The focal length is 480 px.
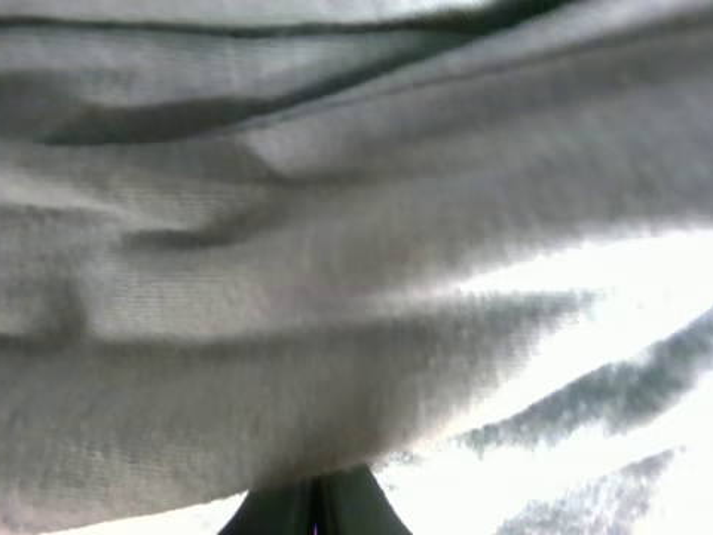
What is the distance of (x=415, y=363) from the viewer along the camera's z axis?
0.09 meters

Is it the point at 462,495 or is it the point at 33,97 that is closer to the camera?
the point at 33,97

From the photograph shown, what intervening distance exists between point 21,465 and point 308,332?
58 millimetres

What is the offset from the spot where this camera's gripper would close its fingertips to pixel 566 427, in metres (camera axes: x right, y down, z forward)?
(0.053, -0.001, 0.012)

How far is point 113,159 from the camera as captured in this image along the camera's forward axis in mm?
84

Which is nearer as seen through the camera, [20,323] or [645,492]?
[20,323]

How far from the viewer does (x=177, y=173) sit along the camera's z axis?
0.08 meters

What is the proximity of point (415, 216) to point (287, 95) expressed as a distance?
3.2 centimetres

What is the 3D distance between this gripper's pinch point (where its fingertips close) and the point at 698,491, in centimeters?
9.2

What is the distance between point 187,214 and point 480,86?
5.8 cm

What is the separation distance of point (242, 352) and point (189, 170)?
35 millimetres

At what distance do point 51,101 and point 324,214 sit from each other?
0.05 m

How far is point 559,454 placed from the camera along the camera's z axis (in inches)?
4.19

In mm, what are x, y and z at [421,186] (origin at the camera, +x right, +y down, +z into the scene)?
(11, -15, 88)

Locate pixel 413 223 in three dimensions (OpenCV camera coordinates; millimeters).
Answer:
(10, -8, 88)

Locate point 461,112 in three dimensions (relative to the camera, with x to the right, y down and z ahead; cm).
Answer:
(1.9, -2.8, 8.9)

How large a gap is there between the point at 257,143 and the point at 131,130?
0.02 meters

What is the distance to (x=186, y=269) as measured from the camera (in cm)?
8.5

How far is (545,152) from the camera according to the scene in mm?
90

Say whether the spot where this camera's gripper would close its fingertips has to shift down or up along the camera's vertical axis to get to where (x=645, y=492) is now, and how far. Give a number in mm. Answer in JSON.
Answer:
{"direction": "down", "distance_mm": 18}

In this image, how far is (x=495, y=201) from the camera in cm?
8.9

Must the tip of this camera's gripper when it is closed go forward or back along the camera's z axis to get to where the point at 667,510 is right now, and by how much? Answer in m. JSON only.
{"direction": "forward", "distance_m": 0.024}

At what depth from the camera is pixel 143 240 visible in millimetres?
86

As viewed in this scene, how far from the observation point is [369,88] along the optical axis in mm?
88
